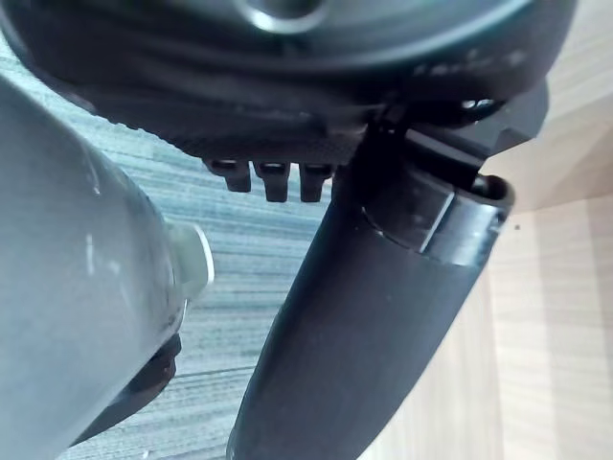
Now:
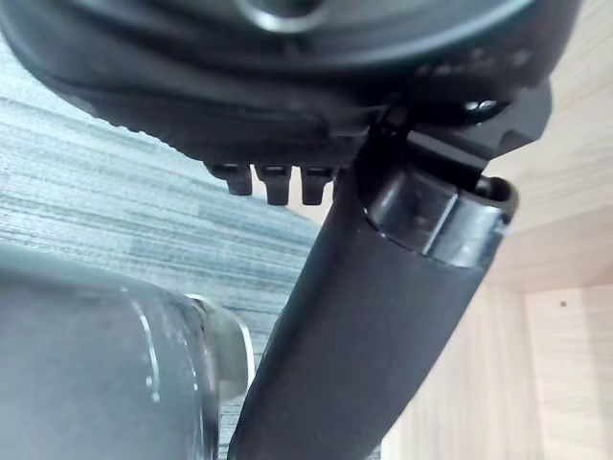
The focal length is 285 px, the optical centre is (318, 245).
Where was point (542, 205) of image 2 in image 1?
hidden
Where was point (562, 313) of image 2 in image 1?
[517, 237]
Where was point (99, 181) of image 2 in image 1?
hidden
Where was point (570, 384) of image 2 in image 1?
[520, 298]
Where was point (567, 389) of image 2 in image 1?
[518, 302]
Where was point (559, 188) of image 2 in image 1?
hidden
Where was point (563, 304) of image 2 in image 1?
[517, 227]
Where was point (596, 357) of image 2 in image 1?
[544, 273]
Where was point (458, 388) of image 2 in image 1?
hidden
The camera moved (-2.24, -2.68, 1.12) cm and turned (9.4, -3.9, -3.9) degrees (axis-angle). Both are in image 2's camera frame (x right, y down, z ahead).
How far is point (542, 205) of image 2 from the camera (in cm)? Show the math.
In image 1: hidden, so can't triangulate
Depth by eye ~ 31.8 cm
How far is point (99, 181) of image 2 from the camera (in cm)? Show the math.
In image 1: hidden, so can't triangulate
Depth by eye ~ 42.0 cm
